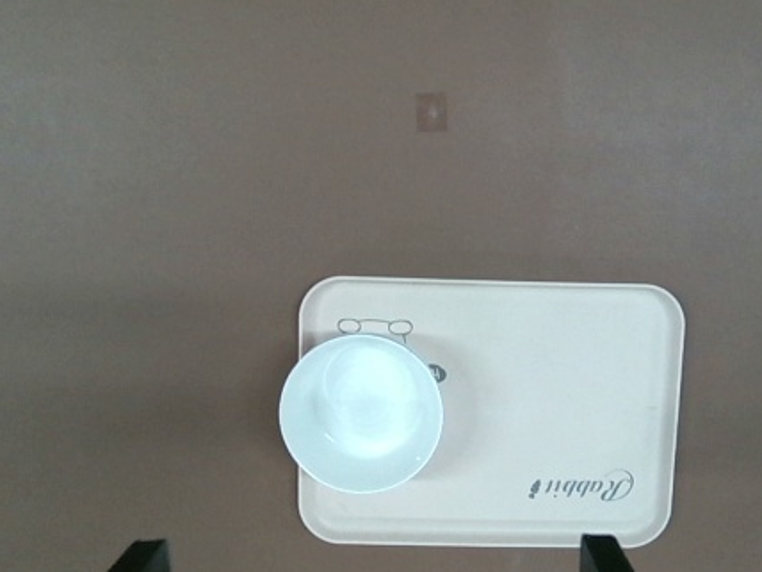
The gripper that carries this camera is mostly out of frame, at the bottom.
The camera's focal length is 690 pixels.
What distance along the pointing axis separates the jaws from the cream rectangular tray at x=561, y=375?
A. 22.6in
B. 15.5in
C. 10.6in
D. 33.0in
B. 15.5in
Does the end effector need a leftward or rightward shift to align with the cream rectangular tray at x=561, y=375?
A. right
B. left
A. right
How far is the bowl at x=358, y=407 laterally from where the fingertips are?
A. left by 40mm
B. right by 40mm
A. left by 40mm
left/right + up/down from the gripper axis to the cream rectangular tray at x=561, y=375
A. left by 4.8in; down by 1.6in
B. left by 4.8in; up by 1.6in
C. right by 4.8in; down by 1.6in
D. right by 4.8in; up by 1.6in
C. right by 4.8in; down by 1.6in
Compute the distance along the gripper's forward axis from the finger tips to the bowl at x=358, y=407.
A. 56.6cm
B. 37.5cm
B. 37.5cm
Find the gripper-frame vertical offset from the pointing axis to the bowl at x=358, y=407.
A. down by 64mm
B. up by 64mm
A. down by 64mm
